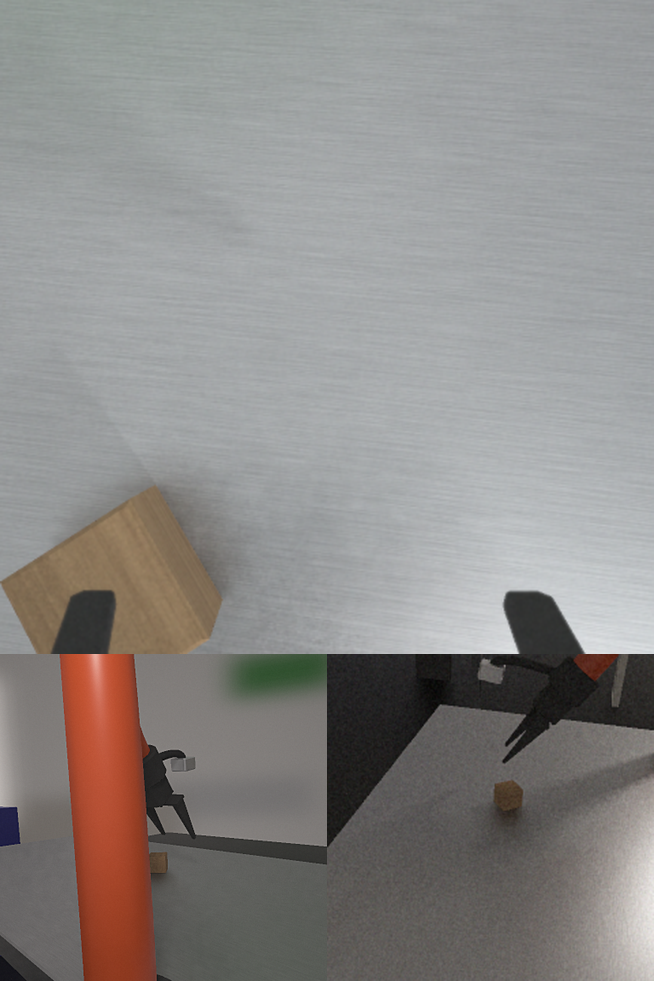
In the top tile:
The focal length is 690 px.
right shift needed to reach the block at (138,574)?
no

how far ahead of the gripper tips is the block at (138,574) along its axis
(in meters)
0.026

